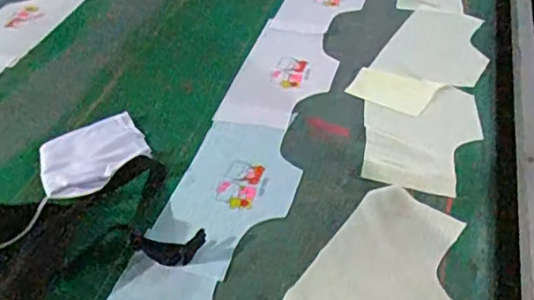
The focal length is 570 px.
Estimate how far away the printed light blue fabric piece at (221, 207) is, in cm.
74.2
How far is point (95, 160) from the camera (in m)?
0.772
